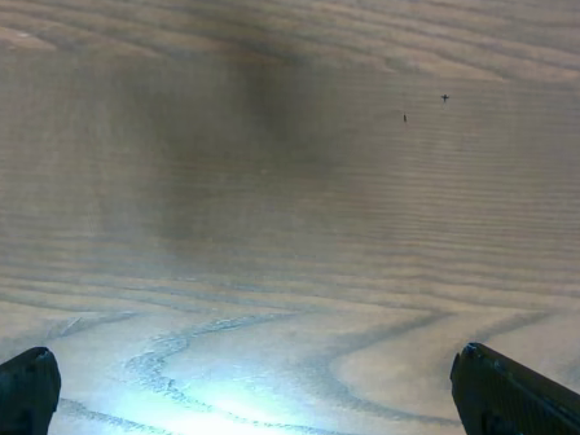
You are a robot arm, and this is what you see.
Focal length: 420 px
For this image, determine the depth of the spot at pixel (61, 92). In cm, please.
about 27.8 centimeters
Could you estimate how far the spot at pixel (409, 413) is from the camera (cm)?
about 29.5 centimeters
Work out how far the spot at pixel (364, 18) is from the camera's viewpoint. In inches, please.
about 12.9 inches
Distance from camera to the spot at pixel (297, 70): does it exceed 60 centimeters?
no
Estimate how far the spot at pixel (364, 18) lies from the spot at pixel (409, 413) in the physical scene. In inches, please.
about 11.5 inches
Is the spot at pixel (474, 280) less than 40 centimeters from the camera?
yes
